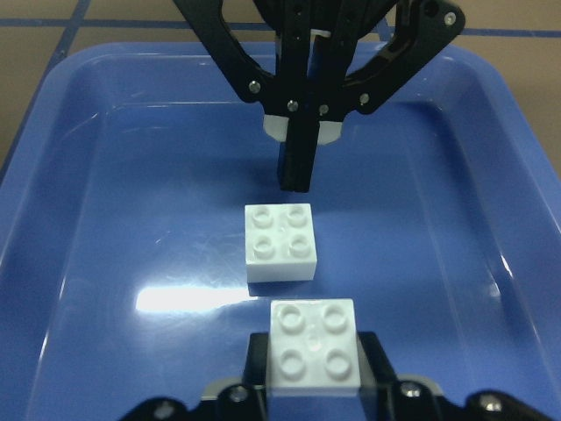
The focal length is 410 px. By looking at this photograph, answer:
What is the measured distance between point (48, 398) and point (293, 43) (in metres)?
0.173

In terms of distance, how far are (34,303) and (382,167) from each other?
0.622 feet

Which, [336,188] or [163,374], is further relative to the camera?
[336,188]

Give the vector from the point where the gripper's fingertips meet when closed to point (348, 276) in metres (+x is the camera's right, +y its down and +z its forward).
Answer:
(0.020, -0.026, 0.040)

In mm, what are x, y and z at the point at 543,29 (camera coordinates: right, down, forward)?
(213, -147, 332)

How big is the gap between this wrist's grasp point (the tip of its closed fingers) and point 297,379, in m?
0.021

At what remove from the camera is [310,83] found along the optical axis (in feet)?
0.560

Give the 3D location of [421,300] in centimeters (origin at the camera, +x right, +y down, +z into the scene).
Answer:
(6.5, 4.4, 19.4)

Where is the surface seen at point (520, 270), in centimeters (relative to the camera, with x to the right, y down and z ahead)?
(11.5, 3.1, 19.8)

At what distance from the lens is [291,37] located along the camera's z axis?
155 mm

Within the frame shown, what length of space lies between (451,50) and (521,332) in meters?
0.171

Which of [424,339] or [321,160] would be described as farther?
[321,160]

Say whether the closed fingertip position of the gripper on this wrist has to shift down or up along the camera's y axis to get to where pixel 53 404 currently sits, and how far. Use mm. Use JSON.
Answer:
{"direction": "down", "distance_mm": 20}

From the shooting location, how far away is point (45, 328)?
178 millimetres

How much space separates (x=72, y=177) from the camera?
0.215 metres

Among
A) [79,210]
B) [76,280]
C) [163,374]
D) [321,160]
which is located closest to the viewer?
[163,374]

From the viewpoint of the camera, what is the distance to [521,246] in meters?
0.199

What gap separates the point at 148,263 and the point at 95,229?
0.036 metres

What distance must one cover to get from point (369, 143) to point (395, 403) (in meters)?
0.172

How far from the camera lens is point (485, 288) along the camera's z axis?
199mm

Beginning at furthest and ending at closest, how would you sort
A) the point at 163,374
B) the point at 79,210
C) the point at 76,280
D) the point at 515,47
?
the point at 515,47, the point at 79,210, the point at 76,280, the point at 163,374

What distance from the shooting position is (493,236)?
8.43 inches

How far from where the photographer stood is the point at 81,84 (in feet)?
0.761

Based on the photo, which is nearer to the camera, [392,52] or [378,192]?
[392,52]

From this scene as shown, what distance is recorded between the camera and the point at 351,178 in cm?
23.4

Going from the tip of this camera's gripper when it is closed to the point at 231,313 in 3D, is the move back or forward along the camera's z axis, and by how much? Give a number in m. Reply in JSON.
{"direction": "forward", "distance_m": 0.027}

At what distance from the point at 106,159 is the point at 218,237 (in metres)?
0.086
